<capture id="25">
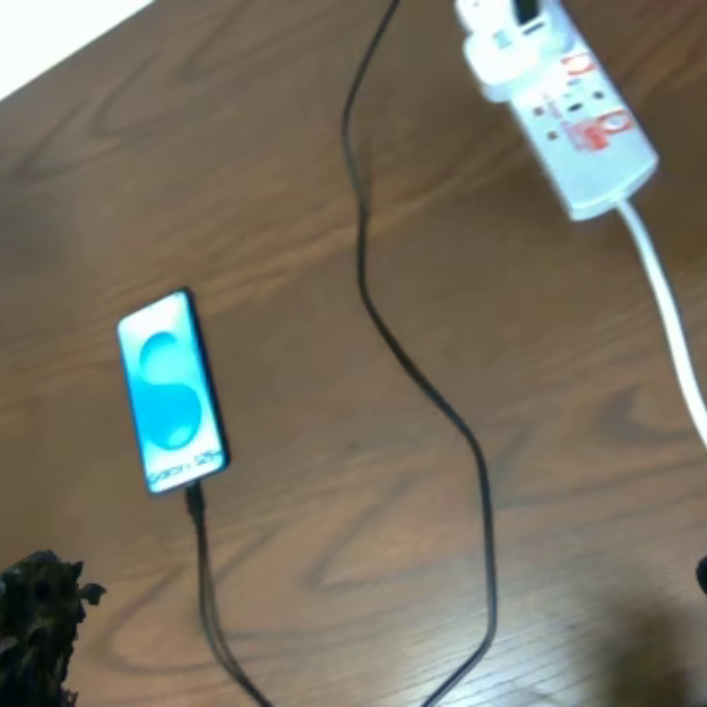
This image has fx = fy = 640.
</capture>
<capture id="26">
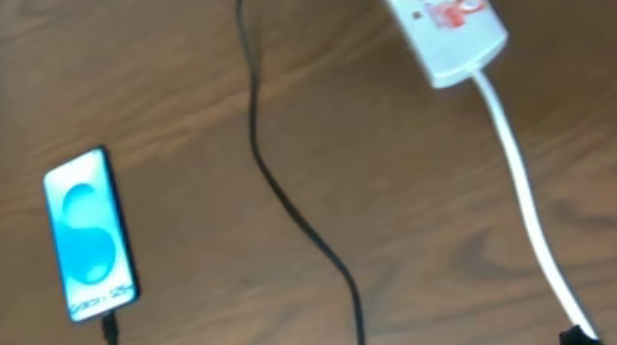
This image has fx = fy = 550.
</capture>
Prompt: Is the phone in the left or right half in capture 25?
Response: Left

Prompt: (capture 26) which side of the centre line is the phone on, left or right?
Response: Left

